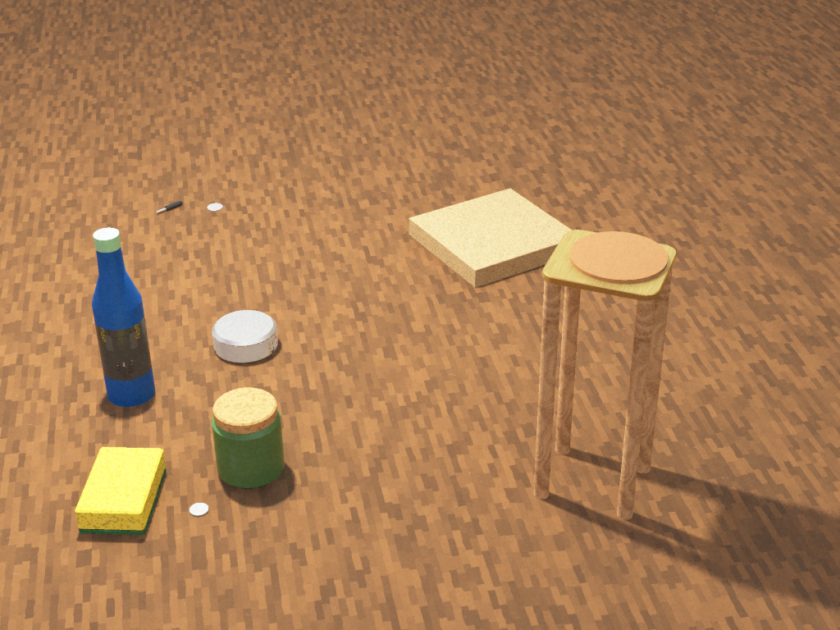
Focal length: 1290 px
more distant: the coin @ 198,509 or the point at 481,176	the point at 481,176
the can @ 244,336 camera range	1.69 m
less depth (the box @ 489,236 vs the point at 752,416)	the point at 752,416
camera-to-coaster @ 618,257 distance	1.33 m
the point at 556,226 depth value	1.95 m
